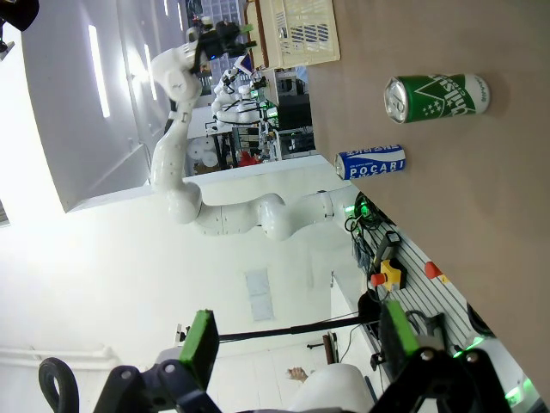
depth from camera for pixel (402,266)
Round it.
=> 3 feet
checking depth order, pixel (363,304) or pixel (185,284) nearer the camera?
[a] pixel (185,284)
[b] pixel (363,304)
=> [b]
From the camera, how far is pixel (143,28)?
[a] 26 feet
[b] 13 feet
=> [b]
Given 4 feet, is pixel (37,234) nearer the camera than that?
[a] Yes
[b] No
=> [b]
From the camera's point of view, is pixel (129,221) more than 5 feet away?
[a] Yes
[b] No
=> [a]
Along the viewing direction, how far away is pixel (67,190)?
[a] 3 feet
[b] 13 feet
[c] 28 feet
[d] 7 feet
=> [d]
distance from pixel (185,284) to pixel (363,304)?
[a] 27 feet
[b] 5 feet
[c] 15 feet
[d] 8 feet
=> [b]
